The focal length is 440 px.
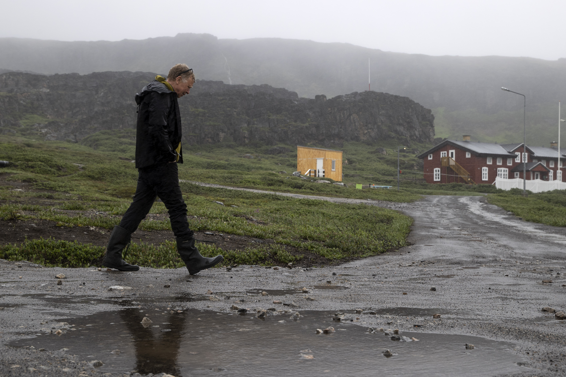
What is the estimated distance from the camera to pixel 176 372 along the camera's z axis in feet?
8.50

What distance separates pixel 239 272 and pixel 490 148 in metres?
80.0

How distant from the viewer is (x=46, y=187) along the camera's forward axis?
22897 mm

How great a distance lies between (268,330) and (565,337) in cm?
233

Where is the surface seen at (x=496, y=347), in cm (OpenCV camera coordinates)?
(155, 115, 319)

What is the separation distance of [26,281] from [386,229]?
1118 centimetres

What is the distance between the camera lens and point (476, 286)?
603cm

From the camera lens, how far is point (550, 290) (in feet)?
18.6

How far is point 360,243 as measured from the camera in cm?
1076

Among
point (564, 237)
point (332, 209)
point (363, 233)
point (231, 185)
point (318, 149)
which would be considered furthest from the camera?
point (318, 149)

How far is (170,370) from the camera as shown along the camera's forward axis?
8.56 ft

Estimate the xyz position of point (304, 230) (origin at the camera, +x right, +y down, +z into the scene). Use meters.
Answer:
(0.57, 1.09, 11.52)

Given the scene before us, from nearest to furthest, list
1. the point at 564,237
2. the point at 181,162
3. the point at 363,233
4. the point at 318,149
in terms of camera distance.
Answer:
the point at 181,162 < the point at 363,233 < the point at 564,237 < the point at 318,149

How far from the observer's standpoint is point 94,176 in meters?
32.7

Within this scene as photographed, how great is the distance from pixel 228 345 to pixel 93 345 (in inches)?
35.7

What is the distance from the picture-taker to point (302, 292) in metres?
5.33

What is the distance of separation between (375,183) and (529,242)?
64.4 meters

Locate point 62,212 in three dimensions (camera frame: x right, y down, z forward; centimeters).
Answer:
(-580, 64, 1179)

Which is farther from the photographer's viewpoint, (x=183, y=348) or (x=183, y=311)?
(x=183, y=311)

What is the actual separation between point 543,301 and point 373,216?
550 inches

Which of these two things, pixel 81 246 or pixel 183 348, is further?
pixel 81 246

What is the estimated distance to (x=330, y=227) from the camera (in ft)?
42.3

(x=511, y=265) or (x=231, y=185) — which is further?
(x=231, y=185)
